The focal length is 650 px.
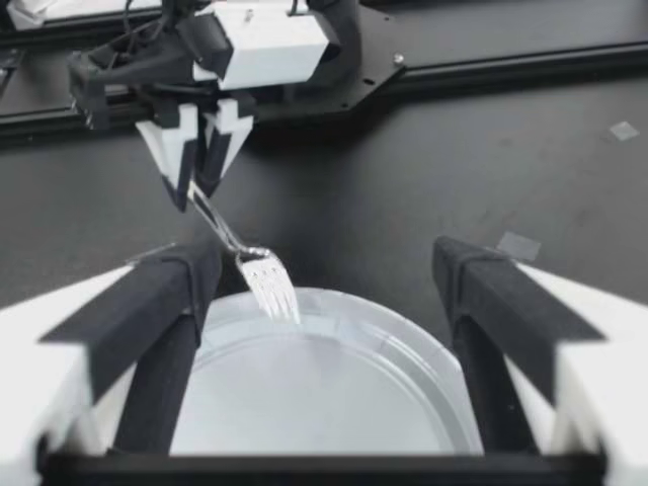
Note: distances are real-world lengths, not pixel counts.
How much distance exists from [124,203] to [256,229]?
12.2cm

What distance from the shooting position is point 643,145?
0.54 meters

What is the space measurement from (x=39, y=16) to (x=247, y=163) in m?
0.36

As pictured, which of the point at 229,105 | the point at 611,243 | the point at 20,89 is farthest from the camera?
the point at 20,89

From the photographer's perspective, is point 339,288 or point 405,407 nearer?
point 405,407

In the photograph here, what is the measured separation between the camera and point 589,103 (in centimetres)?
57.6

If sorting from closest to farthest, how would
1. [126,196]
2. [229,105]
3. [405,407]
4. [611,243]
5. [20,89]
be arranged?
[405,407] < [229,105] < [611,243] < [126,196] < [20,89]

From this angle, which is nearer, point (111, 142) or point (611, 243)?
point (611, 243)

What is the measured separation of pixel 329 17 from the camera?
1.761ft

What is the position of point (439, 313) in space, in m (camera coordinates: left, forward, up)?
(-0.081, 0.437, -0.042)

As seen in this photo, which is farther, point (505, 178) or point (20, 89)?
point (20, 89)

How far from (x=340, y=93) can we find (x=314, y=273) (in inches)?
7.41

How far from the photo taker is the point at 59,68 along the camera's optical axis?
686 millimetres

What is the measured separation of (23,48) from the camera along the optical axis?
2.353 feet

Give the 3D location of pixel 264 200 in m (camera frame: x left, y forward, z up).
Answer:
(0.045, 0.524, 0.041)

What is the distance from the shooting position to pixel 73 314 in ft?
0.26

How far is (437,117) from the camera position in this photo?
0.58 metres

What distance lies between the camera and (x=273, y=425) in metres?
0.36

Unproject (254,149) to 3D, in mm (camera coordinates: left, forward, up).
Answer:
(58, 570, 91)

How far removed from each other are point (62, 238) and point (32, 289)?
52 millimetres

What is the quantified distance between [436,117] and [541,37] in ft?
0.54

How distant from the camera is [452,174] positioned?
1.738 ft

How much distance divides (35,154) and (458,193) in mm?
382
